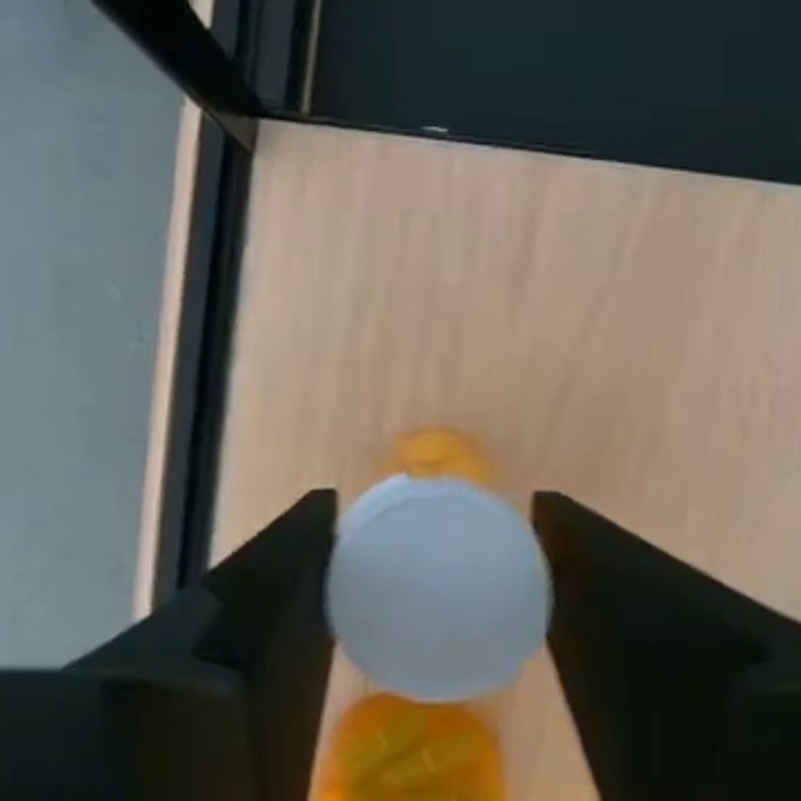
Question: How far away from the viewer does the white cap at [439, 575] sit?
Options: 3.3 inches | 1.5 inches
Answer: 3.3 inches

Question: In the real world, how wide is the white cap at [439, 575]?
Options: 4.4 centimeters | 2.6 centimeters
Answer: 2.6 centimeters

